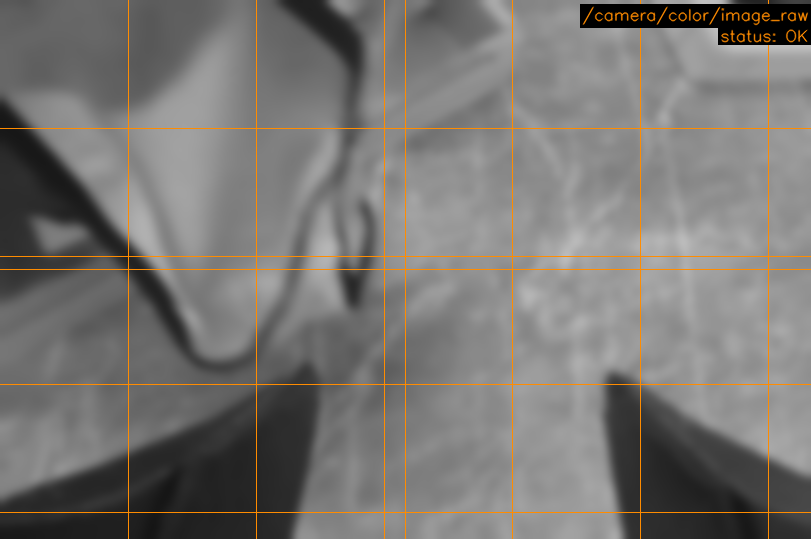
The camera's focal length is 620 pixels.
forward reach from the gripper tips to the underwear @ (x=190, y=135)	7.0 centimeters
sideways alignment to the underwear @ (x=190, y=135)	8.1 centimeters to the left
